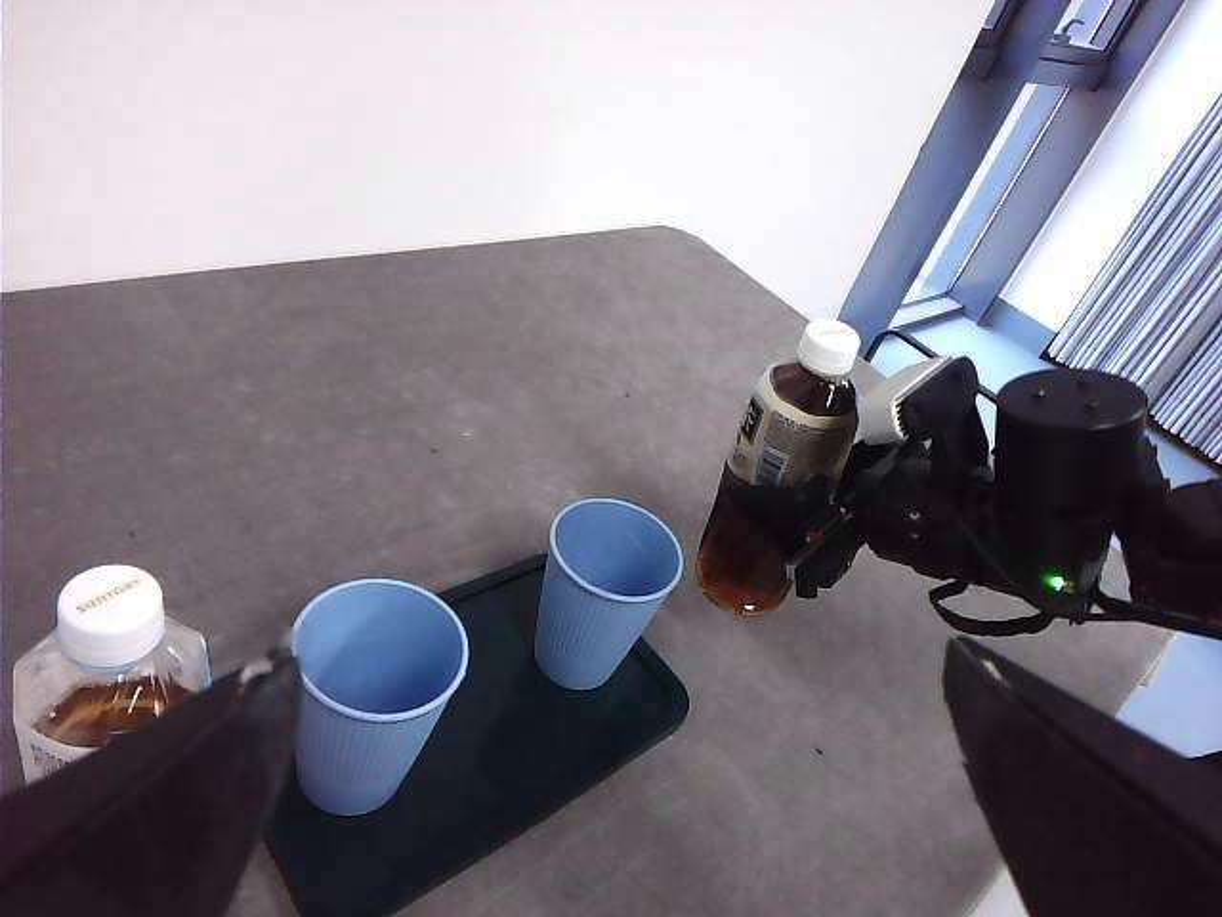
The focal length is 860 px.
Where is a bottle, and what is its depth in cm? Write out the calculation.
Pixel: (787, 459)
Edge pixels: (733, 447), (834, 485)
Apparent span = √((834 - 733)² + (485 - 447)²) = 108 px
Actual span ≈ 6.6 cm
Depth = focal length × actual span / apparent span = 860 × 6.6 / 108 = 52.6 cm
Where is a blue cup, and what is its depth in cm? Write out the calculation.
Pixel: (379, 644)
Edge pixels: (379, 579), (379, 805)
Apparent span = 805 - 579 = 226 px
Actual span ≈ 12.1 cm
Depth = focal length × actual span / apparent span = 860 × 12.1 / 226 = 46.0 cm
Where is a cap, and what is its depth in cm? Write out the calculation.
Pixel: (111, 606)
Edge pixels: (109, 566), (109, 667)
Apparent span = 667 - 566 = 101 px
Actual span ≈ 3.3 cm
Depth = focal length × actual span / apparent span = 860 × 3.3 / 101 = 28.1 cm
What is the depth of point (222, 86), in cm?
71.1
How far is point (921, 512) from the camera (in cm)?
47.2
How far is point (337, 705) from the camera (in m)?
0.391
